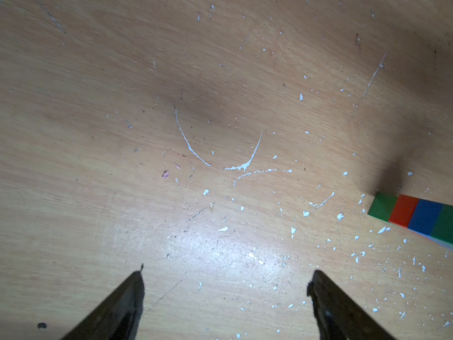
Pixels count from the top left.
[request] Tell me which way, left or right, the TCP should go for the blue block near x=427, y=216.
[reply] right
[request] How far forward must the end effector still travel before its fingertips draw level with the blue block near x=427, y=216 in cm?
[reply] 8.5
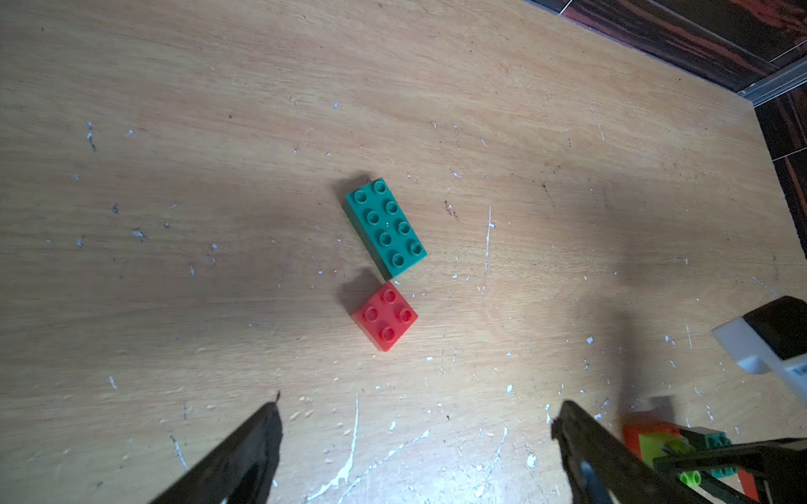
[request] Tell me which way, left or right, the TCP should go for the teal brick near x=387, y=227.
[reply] left
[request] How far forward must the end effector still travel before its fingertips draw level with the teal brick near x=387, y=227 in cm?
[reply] 12.8
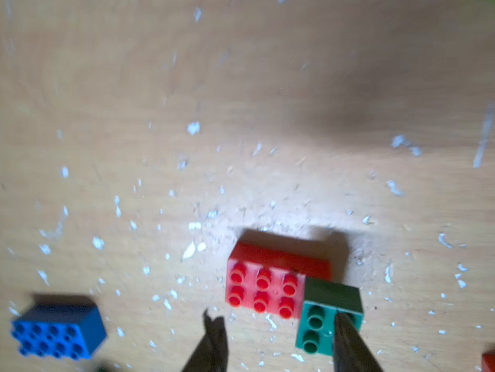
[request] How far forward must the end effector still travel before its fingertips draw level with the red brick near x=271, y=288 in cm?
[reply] 5.2
